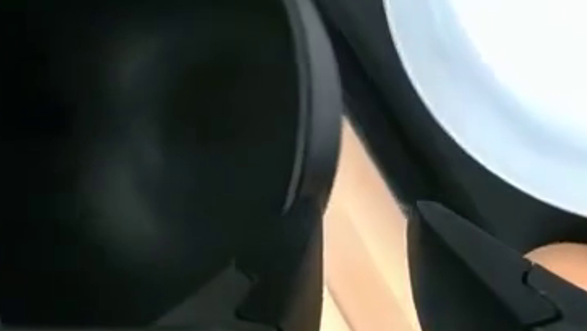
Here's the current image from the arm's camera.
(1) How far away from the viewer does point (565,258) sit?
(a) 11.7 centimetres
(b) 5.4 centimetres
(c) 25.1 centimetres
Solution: c
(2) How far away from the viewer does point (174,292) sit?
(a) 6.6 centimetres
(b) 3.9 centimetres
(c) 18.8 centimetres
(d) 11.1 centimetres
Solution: c
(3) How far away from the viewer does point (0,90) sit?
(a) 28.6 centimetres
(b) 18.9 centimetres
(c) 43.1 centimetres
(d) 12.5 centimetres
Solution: b
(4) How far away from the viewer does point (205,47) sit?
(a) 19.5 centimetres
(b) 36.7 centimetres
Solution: a
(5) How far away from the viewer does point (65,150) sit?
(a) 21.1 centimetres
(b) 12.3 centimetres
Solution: a
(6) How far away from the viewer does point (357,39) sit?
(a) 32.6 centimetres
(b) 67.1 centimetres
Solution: a
